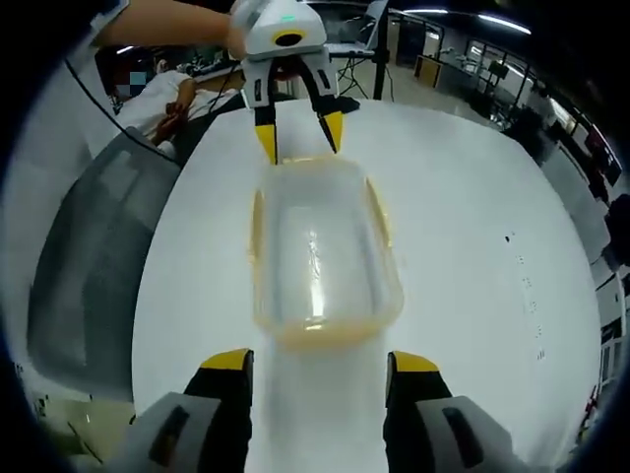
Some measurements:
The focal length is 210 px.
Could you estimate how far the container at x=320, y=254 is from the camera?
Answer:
9.5in
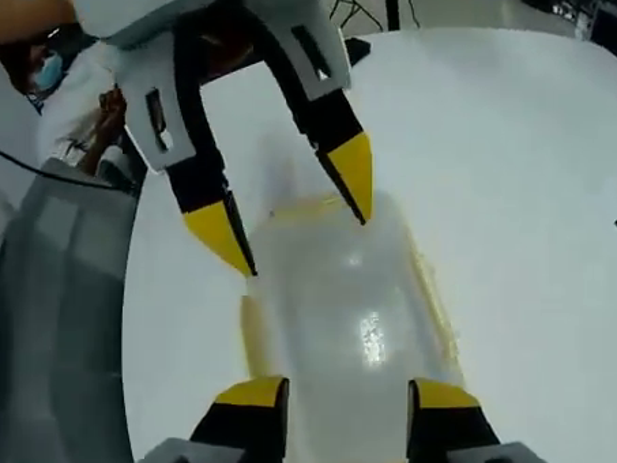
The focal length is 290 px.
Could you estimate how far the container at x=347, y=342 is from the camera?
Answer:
8.5in
